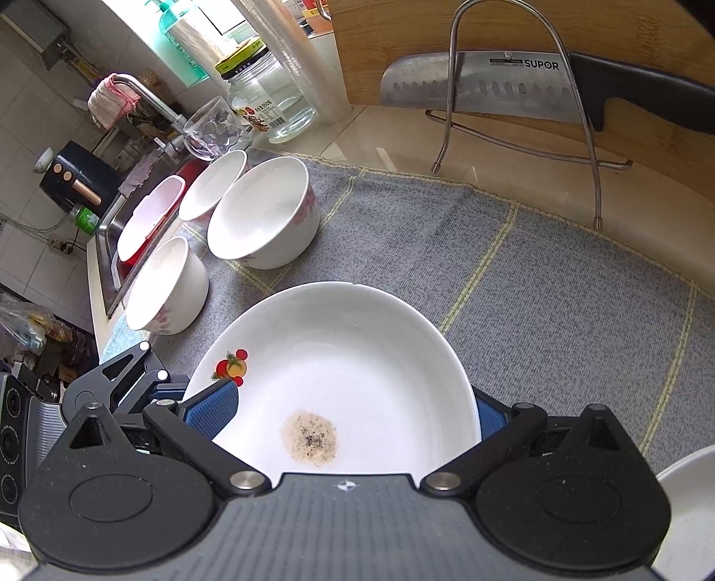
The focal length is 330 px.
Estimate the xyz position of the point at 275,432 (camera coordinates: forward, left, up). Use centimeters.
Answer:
(16.1, 3.6, -6.5)

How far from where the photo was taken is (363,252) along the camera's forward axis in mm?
260

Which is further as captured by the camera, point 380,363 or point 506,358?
point 506,358

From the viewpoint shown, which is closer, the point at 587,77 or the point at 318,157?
the point at 587,77

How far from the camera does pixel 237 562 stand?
36mm

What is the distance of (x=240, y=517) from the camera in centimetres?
4.6

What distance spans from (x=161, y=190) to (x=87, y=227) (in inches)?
20.60

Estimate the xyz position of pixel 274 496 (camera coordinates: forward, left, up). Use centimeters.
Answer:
(5.3, 1.3, -3.5)

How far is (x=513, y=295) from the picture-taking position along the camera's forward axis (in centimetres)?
19.0

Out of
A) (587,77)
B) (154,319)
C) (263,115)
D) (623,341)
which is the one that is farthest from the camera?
(263,115)

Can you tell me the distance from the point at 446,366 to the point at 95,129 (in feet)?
5.74

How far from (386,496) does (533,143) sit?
290 millimetres

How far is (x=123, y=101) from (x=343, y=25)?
23.03 inches

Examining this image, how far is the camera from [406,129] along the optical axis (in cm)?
31.4

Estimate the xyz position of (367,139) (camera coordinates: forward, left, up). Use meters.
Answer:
(0.336, -0.024, 0.186)

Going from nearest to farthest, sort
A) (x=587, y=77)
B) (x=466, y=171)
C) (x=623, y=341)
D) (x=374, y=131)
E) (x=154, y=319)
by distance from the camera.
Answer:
(x=587, y=77) → (x=623, y=341) → (x=466, y=171) → (x=154, y=319) → (x=374, y=131)

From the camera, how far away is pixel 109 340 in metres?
0.43

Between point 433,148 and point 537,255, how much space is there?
154 millimetres

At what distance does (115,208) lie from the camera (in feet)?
2.89

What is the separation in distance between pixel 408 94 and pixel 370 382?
221 millimetres

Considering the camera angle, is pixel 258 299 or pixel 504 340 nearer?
pixel 504 340

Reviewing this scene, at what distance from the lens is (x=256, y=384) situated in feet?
0.57

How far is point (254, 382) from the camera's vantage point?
0.572 ft
